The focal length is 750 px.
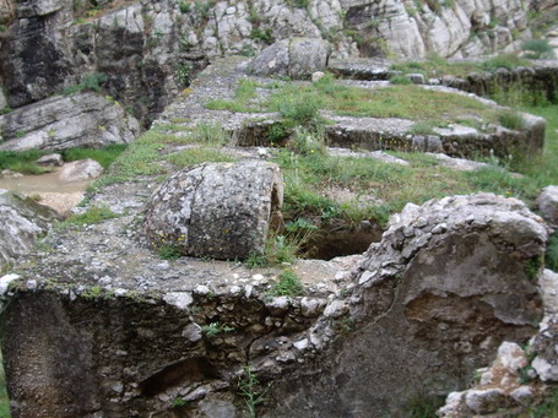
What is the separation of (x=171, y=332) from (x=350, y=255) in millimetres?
1557

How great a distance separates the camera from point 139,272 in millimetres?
4590

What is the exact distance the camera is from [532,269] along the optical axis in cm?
406

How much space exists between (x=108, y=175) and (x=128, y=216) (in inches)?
39.3

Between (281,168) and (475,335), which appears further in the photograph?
(281,168)

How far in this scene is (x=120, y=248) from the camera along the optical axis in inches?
196

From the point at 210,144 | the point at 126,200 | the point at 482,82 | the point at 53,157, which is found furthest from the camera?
the point at 53,157

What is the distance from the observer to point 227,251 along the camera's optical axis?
4783 mm

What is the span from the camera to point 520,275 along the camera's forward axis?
407 centimetres

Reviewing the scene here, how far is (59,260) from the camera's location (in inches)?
187

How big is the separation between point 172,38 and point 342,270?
48.7ft

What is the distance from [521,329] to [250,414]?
1662 millimetres

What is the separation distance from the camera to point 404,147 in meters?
7.76

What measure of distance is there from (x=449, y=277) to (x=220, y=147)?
3.52 m

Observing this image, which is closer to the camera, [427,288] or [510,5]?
[427,288]

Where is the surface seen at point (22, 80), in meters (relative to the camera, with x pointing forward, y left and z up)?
(18.61, 6.15, 3.09)

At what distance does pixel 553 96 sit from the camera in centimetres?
1140

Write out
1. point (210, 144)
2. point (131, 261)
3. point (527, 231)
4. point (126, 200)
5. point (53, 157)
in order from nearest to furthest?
point (527, 231) < point (131, 261) < point (126, 200) < point (210, 144) < point (53, 157)

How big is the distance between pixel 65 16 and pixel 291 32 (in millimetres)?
5457

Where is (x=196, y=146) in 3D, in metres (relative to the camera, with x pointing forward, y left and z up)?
(7.17, 0.77, 0.59)

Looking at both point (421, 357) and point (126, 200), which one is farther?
point (126, 200)

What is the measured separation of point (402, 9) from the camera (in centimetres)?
1868

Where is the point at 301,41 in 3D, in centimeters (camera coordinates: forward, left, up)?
(1103, -33, 244)
